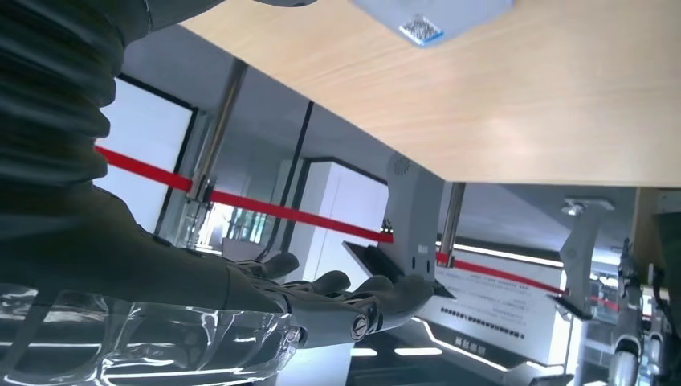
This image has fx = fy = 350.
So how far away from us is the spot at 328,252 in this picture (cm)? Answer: about 329.7 cm
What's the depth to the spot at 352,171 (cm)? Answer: about 345.8 cm
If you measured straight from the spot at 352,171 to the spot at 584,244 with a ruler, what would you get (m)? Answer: about 2.141 m
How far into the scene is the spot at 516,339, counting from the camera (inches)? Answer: about 231.1 in
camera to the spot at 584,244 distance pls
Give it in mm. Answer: about 2930 mm
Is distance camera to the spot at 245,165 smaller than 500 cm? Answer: yes
